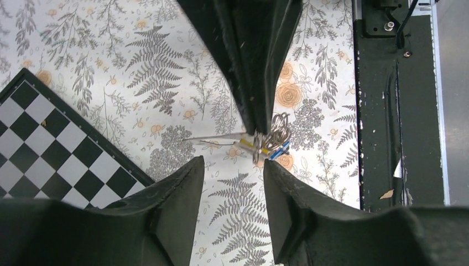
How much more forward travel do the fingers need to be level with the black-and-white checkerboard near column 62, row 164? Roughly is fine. approx. 12 cm
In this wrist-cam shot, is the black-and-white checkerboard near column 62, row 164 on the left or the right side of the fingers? left
